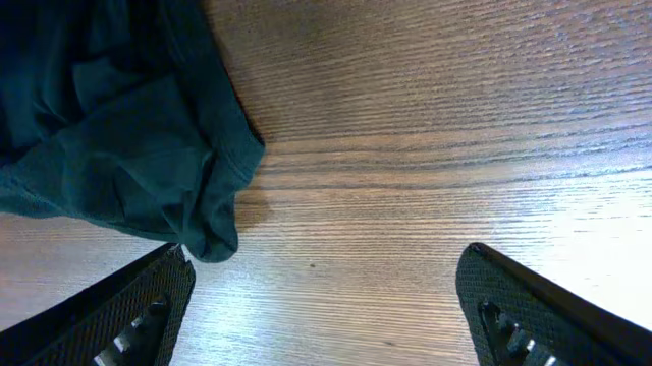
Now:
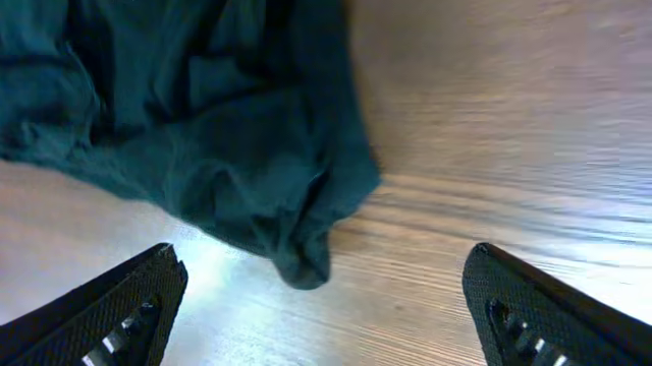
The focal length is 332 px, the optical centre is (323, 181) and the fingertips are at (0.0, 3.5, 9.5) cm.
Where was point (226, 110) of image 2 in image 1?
[110, 107]
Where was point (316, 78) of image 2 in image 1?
[189, 65]
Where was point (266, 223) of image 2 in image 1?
[175, 209]
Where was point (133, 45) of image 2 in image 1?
[15, 59]
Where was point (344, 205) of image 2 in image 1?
[236, 176]
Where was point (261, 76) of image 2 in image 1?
[139, 71]
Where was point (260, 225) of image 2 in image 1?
[169, 212]
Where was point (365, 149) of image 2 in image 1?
[244, 124]
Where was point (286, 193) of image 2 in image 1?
[182, 176]
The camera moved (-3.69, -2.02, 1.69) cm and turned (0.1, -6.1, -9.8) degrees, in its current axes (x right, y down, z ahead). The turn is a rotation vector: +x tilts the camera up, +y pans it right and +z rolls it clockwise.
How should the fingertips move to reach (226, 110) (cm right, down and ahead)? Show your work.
In image 1: (110, 107)
Lens distortion: small
Corrected for the turn = (110, 107) rotated by (-0.1, 6.1, 9.8) degrees = (171, 82)
Disparity in x = 171 − 226 = -55 px
Pixels from centre = 171 − 323 = -152 px
Depth = (focal length × move right − pixels from centre × move ahead) / disparity = (332 × (-3.69) − (-152) × 1.69) / (-55) = (-1225.08 − (-256.88)) / (-55) = -968.2 / (-55) = 17.6 cm
Right of the camera = (x − centre x) × depth / focal length = (226 − 323) × 17.6 / 332 = -5.1 cm
Down from the camera = (y − centre y) × depth / focal length = (110 − 181) × 17.6 / 332 = -3.8 cm
Offset = (right, down, depth) − fingertips = (-5.1, -3.8, 17.6) − (0.0, 3.5, 9.5) = (-5.1, -7.3, 8.1) cm
Between the fingers? no
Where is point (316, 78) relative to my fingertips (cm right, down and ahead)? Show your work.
In image 1: (189, 65)
Lens distortion: small
Corrected for the turn = (189, 65) rotated by (-0.1, 6.1, 9.8) degrees = (249, 52)
Disparity in x = 249 − 316 = -67 px
Pixels from centre = 249 − 323 = -74 px
Depth = (focal length × move right − pixels from centre × move ahead) / disparity = (332 × (-3.69) − (-74) × 1.69) / (-67) = (-1225.08 − (-125.06)) / (-67) = -1100.02 / (-67) = 16.4 cm
Right of the camera = (x − centre x) × depth / focal length = (316 − 323) × 16.4 / 332 = -0.3 cm
Down from the camera = (y − centre y) × depth / focal length = (78 − 181) × 16.4 / 332 = -5.1 cm
Offset = (right, down, depth) − fingertips = (-0.3, -5.1, 16.4) − (0.0, 3.5, 9.5) = (-0.3, -8.6, 6.9) cm
Between the fingers? no
